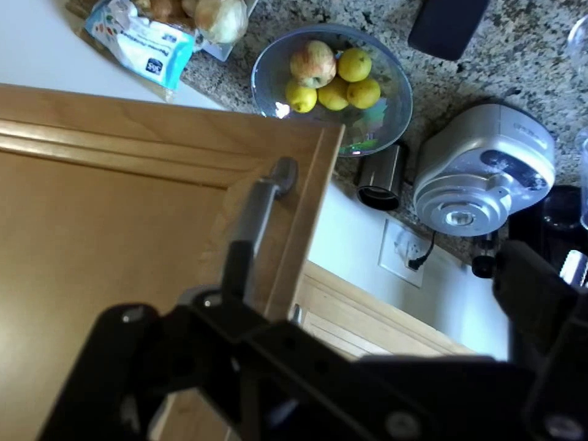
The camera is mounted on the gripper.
depth to the point at (454,54): 74.8 cm
the point at (411,179) z-depth: 102.1 cm
farther object (the point at (153,115) | the point at (468,260)): The point at (468,260)
the point at (65,396) depth estimate: 8.3 cm
less depth (the point at (394,245) vs the point at (514,67)): The point at (514,67)
